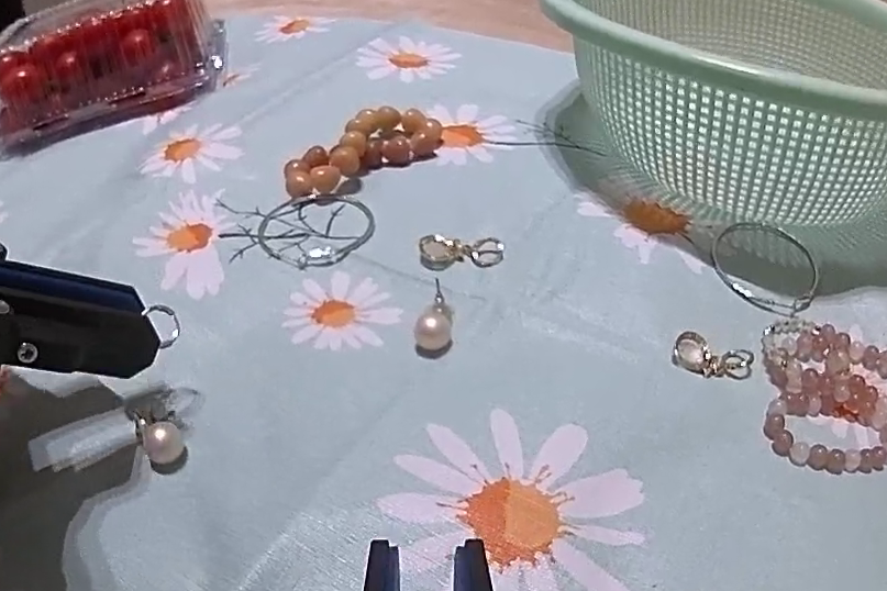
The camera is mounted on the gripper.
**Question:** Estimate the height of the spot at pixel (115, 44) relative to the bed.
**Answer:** ~4.1cm.

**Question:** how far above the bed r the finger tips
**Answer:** ~2.3cm.

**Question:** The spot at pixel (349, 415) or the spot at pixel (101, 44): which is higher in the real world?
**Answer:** The spot at pixel (101, 44).

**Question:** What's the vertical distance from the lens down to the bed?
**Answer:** ~14.4cm.

